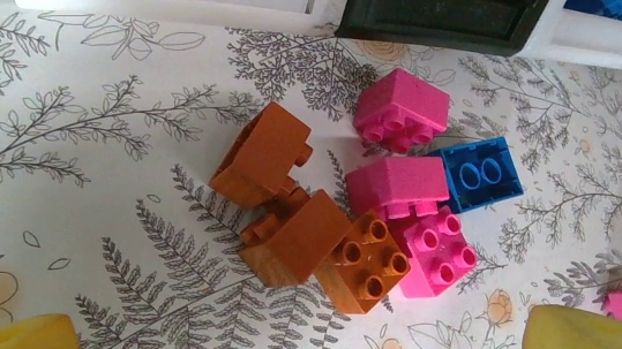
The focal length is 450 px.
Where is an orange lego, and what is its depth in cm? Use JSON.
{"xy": [368, 263], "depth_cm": 18.3}
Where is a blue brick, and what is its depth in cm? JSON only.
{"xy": [480, 168], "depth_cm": 22.2}
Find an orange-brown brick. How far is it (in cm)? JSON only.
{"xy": [301, 228], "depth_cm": 15.9}
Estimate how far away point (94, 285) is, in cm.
15.4
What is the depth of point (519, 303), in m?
0.239
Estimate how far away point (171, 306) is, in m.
0.163
